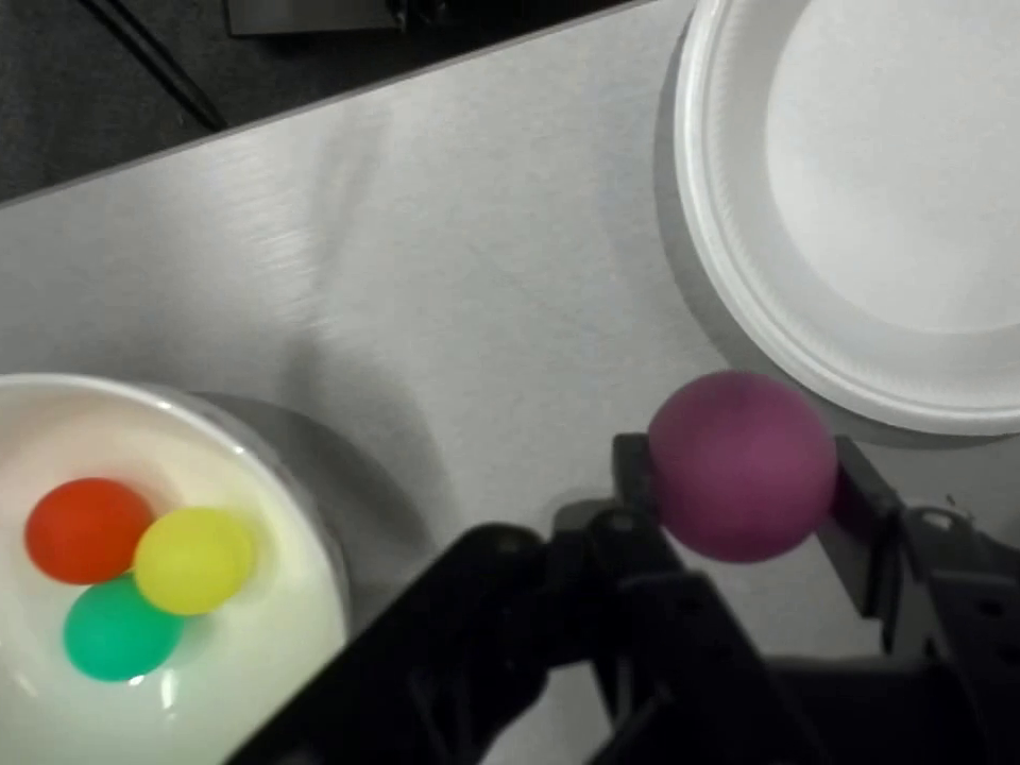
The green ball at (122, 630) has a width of 3.9 cm.
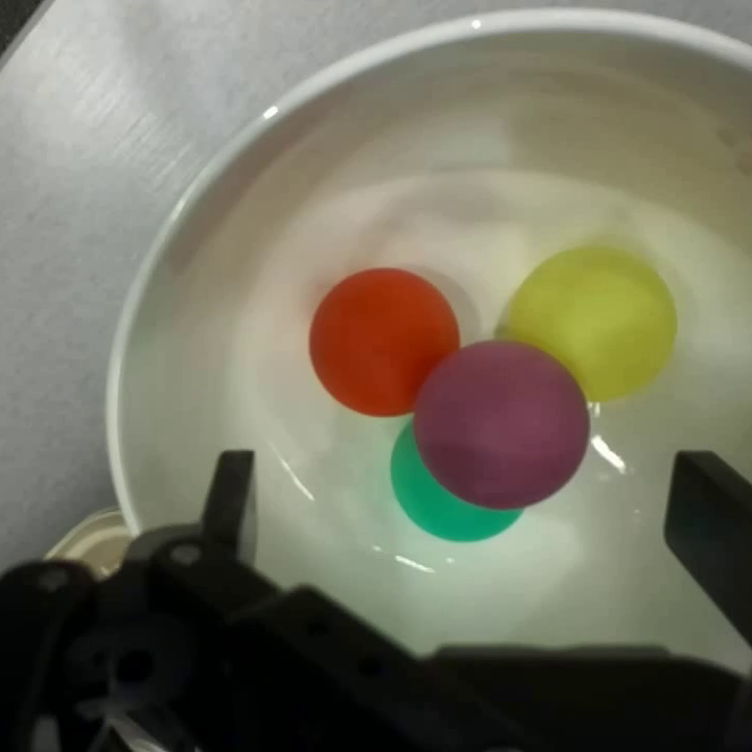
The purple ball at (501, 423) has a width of 4.2 cm.
